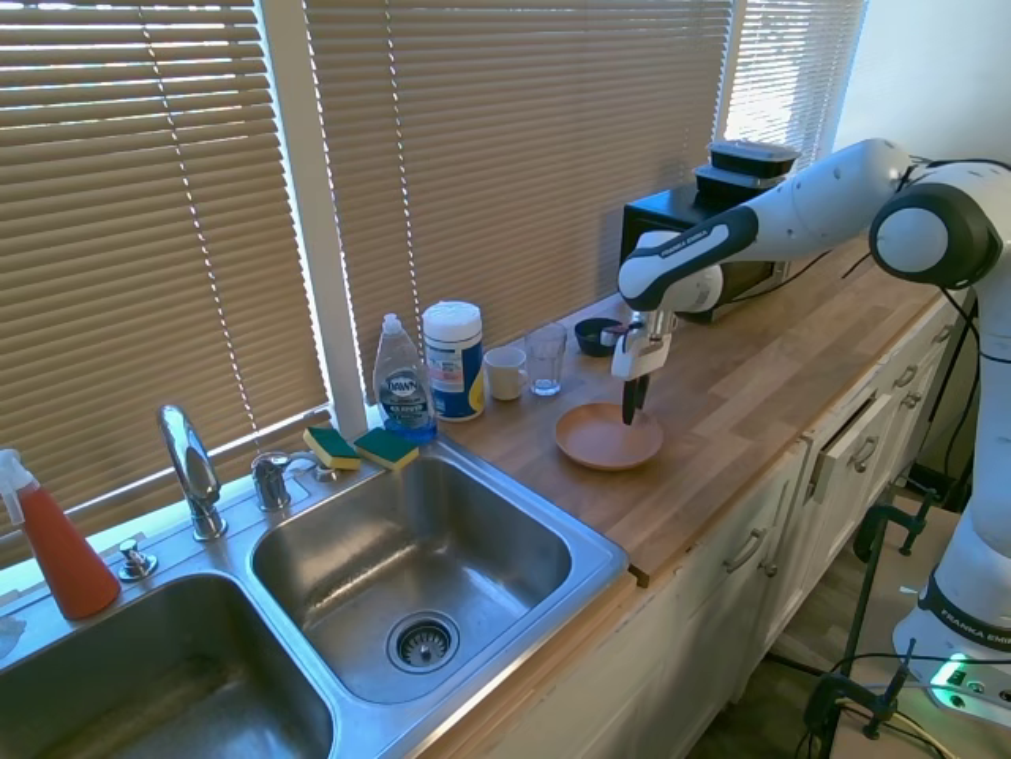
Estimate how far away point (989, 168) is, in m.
0.69
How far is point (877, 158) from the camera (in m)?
0.73
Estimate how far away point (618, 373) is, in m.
1.09
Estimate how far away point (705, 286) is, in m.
1.01
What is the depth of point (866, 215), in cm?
76.2
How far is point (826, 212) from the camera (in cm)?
78.0
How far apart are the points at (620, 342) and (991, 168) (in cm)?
54.2
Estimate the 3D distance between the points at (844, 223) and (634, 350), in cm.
38.6
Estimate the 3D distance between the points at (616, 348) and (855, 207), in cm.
42.8
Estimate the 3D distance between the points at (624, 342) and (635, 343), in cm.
2.0
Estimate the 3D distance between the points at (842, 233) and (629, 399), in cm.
46.8
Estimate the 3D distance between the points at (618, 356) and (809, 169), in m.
0.41
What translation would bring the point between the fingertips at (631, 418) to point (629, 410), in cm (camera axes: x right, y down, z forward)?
-0.9, -1.6, -3.3
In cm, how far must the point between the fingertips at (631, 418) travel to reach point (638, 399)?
3.9
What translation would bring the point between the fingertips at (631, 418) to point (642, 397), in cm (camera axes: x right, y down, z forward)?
2.1, -3.9, 0.1
